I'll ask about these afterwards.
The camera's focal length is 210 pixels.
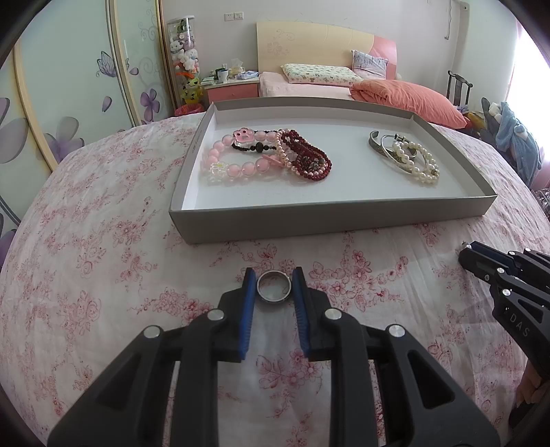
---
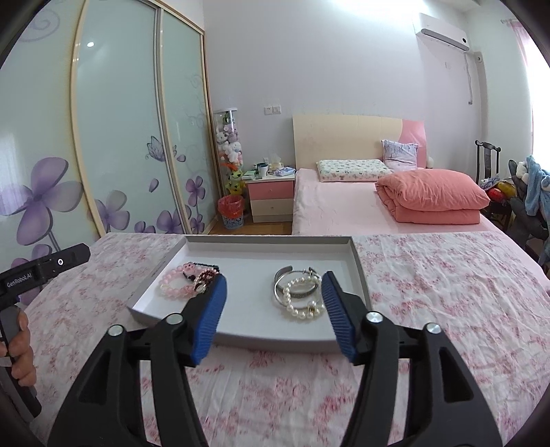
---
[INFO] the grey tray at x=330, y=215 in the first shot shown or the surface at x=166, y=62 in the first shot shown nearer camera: The grey tray at x=330, y=215 in the first shot shown.
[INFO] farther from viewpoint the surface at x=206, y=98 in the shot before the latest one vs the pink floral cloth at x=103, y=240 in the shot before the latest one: The surface at x=206, y=98 in the shot before the latest one.
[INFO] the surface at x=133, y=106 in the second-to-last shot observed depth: 101.1cm.
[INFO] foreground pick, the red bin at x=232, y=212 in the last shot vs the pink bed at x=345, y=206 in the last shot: The pink bed.
